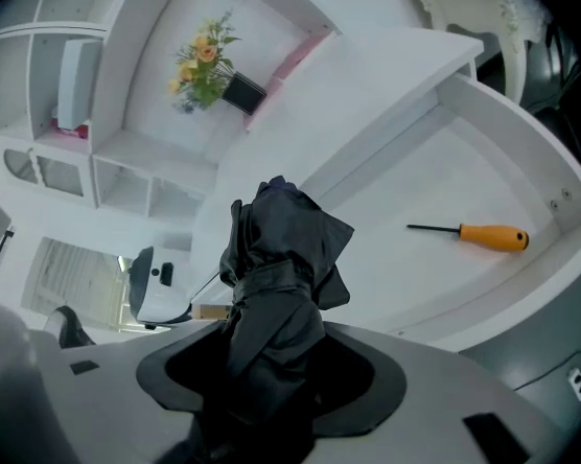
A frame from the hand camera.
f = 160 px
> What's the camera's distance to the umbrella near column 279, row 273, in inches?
Somewhere near 3.7in.
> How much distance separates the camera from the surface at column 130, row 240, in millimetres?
The surface at column 130, row 240 sits about 952mm away.
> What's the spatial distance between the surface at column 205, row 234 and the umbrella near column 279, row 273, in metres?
Looks like 0.542m.
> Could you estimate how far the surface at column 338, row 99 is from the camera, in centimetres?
19.8cm from the camera.
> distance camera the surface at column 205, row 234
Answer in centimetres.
I'd say 53.9cm.
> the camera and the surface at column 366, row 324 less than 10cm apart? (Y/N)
N
